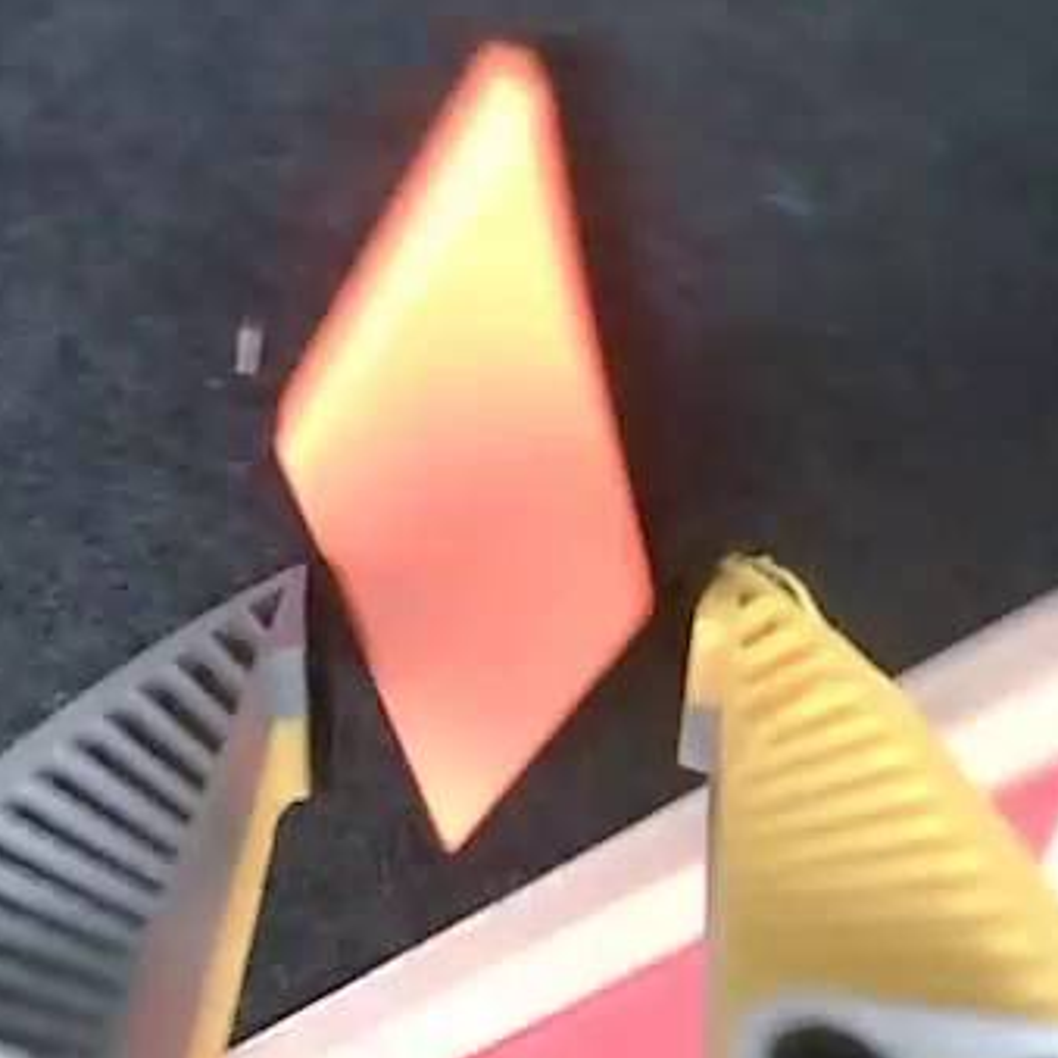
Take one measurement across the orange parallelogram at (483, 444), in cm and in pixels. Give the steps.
Actual size ≈ 2.6 cm
Edge pixels: (288, 484), (616, 418)
Size in pixels = √((616 - 288)² + (484 - 418)²) = 335 px
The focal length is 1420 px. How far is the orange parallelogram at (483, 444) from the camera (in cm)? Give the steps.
Distance = focal length · actual size / size in pixels = 1420 · 2.6 / 335 = 11.0 cm
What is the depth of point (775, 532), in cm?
11.9
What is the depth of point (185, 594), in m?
0.125
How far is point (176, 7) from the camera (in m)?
0.098
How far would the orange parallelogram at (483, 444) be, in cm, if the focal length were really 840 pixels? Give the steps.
Distance = focal length · actual size / size in pixels = 840 · 2.6 / 335 = 6.5 cm
